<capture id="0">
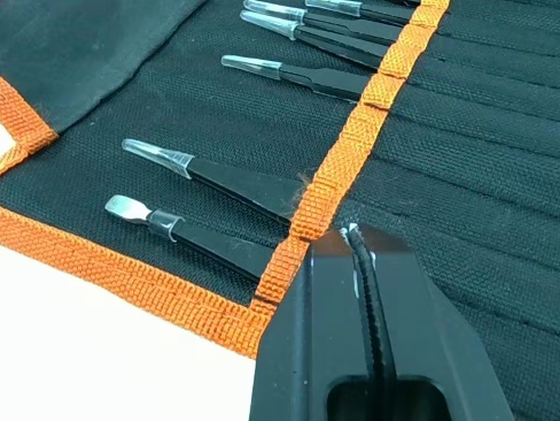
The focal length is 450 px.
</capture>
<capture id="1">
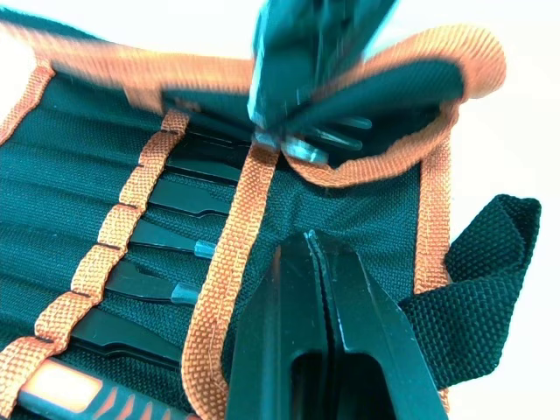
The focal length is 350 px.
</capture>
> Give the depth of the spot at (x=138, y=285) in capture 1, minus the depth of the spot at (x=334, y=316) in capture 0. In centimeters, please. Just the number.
2.6
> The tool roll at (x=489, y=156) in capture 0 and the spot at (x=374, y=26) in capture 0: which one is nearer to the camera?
tool roll at (x=489, y=156) in capture 0
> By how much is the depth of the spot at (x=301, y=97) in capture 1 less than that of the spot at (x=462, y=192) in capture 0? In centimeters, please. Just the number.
2.9
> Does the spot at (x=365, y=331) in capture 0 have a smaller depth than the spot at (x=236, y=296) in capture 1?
Yes
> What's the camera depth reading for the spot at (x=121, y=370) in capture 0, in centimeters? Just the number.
10.1
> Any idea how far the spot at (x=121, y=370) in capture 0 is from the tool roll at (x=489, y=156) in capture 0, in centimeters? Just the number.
10.3
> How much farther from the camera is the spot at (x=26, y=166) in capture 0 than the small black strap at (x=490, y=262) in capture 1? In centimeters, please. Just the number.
5.0
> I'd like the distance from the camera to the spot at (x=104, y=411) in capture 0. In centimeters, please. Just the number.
9.7
